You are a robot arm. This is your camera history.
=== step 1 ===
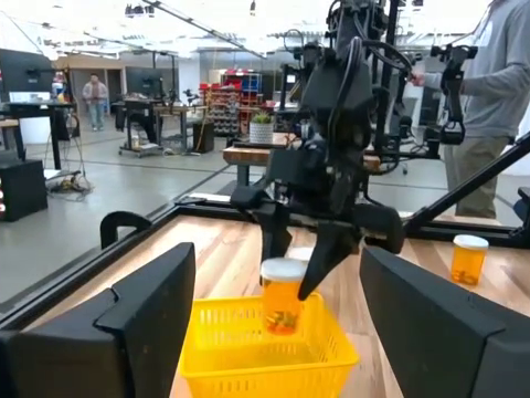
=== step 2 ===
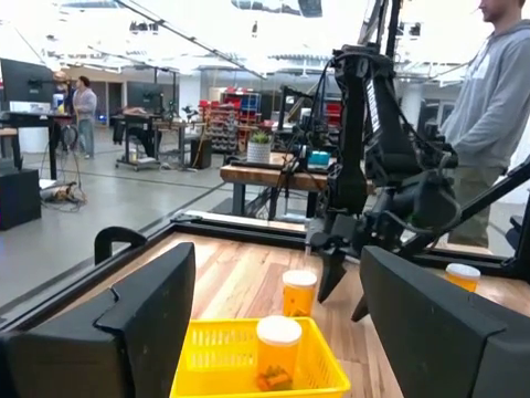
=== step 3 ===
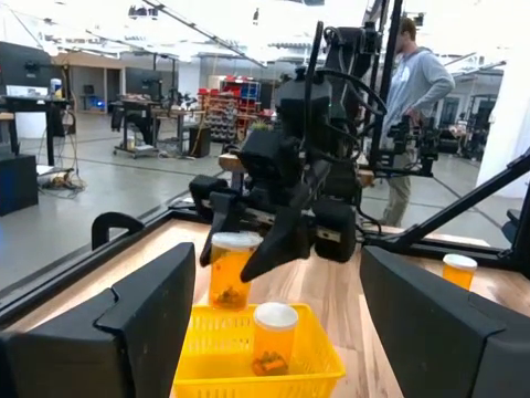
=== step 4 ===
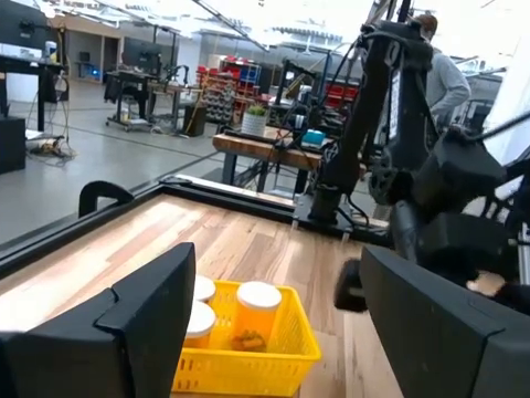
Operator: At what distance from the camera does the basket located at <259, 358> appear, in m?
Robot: roughly 0.30 meters
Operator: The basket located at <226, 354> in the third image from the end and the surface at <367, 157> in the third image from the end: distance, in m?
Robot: roughly 0.37 meters
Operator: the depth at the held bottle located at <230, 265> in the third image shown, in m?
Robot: roughly 0.35 meters
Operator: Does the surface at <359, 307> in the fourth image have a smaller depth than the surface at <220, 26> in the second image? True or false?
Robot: true
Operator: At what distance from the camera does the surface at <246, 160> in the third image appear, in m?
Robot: roughly 0.37 meters
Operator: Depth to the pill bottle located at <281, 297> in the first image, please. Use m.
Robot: roughly 0.35 meters
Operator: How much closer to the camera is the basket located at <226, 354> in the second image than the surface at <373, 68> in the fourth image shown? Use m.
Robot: 0.19 meters
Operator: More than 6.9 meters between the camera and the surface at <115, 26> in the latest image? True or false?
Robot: false
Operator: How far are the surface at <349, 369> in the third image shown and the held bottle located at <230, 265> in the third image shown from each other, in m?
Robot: roughly 0.19 meters
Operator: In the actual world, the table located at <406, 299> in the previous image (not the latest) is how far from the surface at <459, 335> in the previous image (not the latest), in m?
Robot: roughly 0.02 meters
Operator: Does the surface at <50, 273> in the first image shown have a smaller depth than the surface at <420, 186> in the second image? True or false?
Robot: false
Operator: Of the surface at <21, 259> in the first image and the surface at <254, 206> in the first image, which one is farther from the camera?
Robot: the surface at <21, 259> in the first image
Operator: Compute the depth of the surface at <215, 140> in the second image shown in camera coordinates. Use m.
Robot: roughly 5.00 meters
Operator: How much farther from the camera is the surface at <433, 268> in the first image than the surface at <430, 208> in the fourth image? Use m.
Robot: 0.24 meters
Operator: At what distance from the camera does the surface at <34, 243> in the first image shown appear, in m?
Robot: roughly 2.63 meters
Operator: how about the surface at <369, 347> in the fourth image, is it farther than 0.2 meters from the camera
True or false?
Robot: true
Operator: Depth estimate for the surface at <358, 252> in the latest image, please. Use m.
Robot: roughly 0.71 meters
